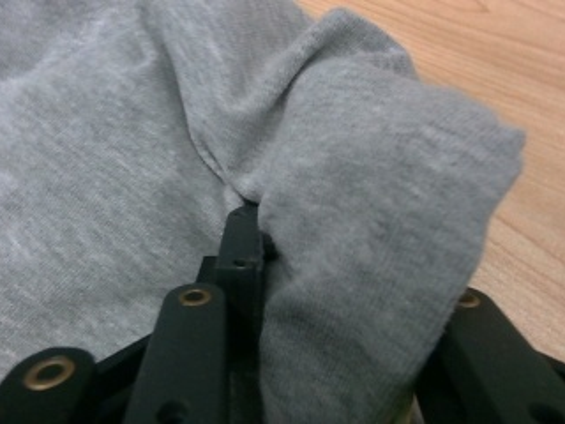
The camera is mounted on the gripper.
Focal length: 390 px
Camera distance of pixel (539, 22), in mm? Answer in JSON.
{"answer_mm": 134}
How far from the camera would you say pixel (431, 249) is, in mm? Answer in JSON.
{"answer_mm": 65}
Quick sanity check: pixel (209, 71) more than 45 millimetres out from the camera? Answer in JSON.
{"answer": true}
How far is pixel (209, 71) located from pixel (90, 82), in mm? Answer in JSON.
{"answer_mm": 43}
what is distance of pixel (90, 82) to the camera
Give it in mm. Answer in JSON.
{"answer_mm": 121}
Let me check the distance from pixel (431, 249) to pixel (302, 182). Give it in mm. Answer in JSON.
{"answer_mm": 28}
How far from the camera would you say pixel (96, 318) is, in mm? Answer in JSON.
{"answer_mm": 93}
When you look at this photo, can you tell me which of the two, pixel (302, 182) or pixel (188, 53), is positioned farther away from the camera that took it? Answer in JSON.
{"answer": "pixel (188, 53)"}
